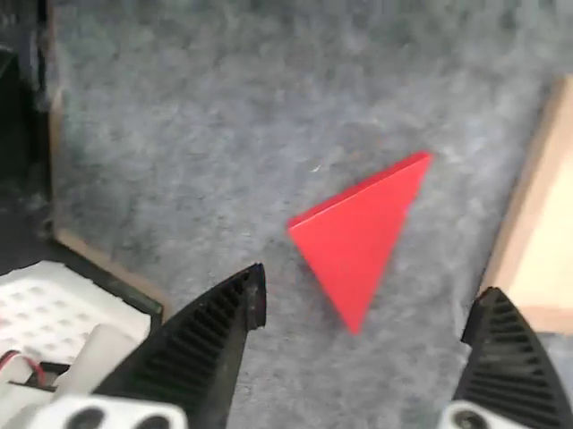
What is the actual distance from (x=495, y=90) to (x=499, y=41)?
0.019 metres

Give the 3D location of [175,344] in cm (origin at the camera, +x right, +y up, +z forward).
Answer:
(-2.7, -3.0, 9.2)

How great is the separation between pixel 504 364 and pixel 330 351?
0.440 feet

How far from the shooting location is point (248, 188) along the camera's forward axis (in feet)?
0.575

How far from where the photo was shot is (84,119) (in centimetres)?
16.0

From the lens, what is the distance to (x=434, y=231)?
0.190 metres

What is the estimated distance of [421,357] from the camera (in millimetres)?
220

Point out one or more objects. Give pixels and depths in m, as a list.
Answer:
- red triangle (363,238): 0.184 m

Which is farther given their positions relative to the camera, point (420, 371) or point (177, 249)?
point (420, 371)

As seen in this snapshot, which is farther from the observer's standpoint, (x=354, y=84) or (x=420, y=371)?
(x=420, y=371)

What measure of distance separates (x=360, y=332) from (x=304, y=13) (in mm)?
151

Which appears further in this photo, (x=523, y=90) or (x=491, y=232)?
(x=491, y=232)

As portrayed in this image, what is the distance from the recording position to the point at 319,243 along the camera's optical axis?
18.2 centimetres

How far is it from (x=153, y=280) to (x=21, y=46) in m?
0.107

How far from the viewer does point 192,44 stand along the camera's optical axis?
0.499 feet

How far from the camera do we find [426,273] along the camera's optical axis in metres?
0.199

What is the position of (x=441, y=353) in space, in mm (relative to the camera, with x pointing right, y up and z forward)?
(79, -75, 219)

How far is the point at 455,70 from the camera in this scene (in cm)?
16.3
